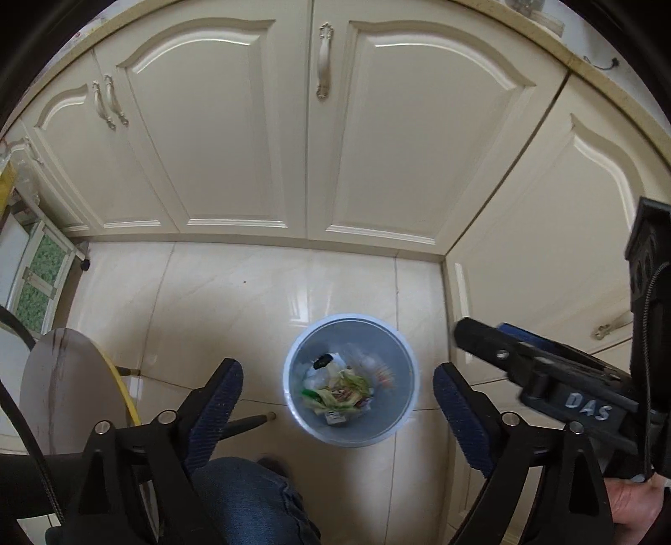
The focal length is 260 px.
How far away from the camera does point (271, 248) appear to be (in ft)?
2.799

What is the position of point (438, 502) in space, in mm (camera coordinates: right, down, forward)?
(291, 591, 586)

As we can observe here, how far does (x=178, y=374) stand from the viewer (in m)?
0.682

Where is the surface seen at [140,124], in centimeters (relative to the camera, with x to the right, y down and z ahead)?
(-41.3, -36.3, 38.0)

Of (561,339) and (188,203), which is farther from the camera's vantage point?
(188,203)

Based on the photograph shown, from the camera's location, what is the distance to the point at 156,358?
69.1 centimetres

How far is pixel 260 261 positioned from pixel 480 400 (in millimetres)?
816

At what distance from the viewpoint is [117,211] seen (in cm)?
64.2

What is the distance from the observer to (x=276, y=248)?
2.803 feet

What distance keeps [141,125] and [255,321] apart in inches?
23.82

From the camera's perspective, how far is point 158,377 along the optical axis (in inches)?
26.40

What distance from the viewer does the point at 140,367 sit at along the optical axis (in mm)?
672

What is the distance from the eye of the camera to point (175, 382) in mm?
671

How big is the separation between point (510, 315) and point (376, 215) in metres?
0.411

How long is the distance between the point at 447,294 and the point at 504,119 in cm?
58.1

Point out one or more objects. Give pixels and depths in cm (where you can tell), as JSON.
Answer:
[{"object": "light-blue waste bin", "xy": [352, 379], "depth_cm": 65.8}, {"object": "cream cabinet doors", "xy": [235, 138], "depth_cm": 46.1}, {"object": "glossy tiled floor", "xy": [235, 301], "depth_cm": 78.0}, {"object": "denim-clad leg", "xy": [251, 499]}]

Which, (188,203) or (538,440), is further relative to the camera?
(188,203)

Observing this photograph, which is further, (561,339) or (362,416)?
(362,416)
